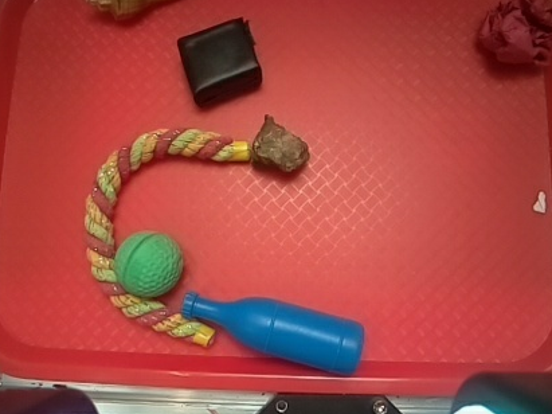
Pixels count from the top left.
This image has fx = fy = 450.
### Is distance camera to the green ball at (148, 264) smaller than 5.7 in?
no

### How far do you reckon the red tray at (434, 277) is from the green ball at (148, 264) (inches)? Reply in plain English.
Taking depth into account, the red tray at (434, 277) and the green ball at (148, 264) are 7.2 in apart.

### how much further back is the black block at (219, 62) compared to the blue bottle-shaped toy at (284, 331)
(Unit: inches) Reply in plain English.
Along the optical axis, the black block at (219, 62) is offset behind the blue bottle-shaped toy at (284, 331) by 1.8 in.

